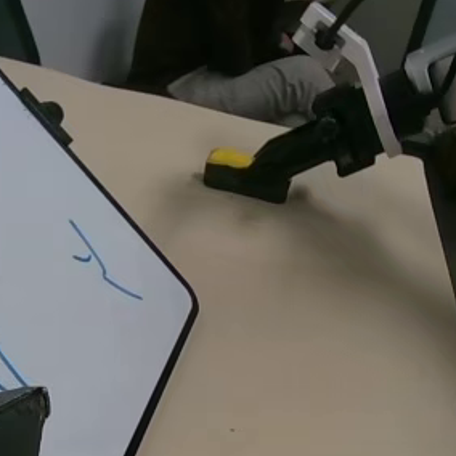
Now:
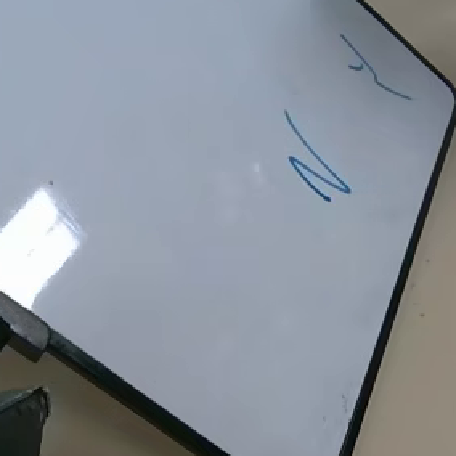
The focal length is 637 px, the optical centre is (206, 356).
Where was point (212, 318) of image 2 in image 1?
out of view
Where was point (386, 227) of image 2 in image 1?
[86, 454]
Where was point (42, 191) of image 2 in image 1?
out of view
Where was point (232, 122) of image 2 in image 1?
out of view
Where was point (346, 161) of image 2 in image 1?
[47, 369]
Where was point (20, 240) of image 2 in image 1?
out of view
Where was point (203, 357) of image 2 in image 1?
out of view
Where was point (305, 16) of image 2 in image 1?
[29, 194]
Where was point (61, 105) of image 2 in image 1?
out of view
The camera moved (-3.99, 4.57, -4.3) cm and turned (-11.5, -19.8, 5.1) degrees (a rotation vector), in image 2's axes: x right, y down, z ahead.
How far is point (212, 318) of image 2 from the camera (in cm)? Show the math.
Match in image 1: out of view, so can't triangulate
Depth by eye ≈ 21.3 cm
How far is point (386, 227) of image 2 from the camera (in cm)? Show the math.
Match in image 1: (86, 454)
Lens distortion: small
With the camera's turn undone = (86, 454) rotated by (11.5, 19.8, -5.1) degrees = (312, 324)
Disparity in y = 324 - 227 = 97 px
Pixels from centre = 324 - 356 = -32 px
Depth = (focal length * move down - pixels from centre * move ahead) / disparity = (637 * 4.57 - (-32) * (-4.3)) / 97 = (2911.09 - 137.6) / 97 = 2773.49 / 97 = 28.6 cm
